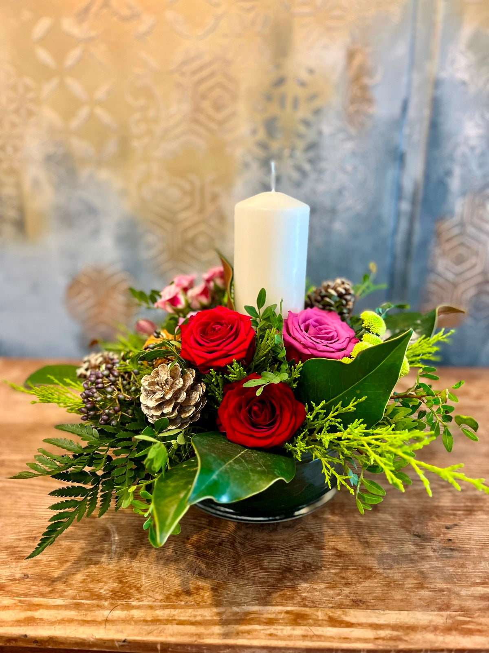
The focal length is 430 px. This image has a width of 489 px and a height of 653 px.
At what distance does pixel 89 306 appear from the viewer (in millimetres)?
1125

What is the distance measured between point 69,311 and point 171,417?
0.79m

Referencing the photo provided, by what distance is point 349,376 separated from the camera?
42cm

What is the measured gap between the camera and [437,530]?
1.66 ft

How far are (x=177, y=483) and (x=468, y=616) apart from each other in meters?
0.30

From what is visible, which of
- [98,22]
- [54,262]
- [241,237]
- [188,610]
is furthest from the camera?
[54,262]

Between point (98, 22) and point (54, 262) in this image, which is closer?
point (98, 22)

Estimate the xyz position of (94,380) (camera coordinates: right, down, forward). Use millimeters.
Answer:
(-174, 63, 503)

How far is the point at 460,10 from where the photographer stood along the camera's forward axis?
888 millimetres

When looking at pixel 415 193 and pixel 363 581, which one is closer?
pixel 363 581

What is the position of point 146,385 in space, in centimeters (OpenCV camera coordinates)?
(-10, 6, 45)

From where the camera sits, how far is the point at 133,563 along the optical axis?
0.46 meters

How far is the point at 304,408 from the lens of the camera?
44cm

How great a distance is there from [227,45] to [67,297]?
0.70 metres

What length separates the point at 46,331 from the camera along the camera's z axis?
3.78ft

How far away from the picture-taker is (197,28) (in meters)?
0.91

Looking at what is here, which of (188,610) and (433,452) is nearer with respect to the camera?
(188,610)

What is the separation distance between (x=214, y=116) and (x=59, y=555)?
2.90 ft

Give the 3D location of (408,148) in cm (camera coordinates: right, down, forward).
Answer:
(37, -40, 98)

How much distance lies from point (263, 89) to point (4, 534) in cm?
93

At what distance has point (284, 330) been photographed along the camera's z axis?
50 centimetres

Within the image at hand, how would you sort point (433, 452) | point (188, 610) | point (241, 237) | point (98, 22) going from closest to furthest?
1. point (188, 610)
2. point (241, 237)
3. point (433, 452)
4. point (98, 22)

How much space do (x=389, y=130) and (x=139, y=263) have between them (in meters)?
0.65
